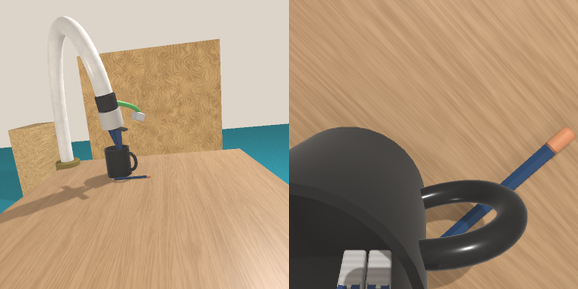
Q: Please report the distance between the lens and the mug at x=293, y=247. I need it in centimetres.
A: about 15.6 cm
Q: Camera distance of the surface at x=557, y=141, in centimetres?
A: about 15.8 cm
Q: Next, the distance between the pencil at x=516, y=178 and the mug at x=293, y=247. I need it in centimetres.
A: about 11.6 cm
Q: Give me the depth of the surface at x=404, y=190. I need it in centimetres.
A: about 11.6 cm
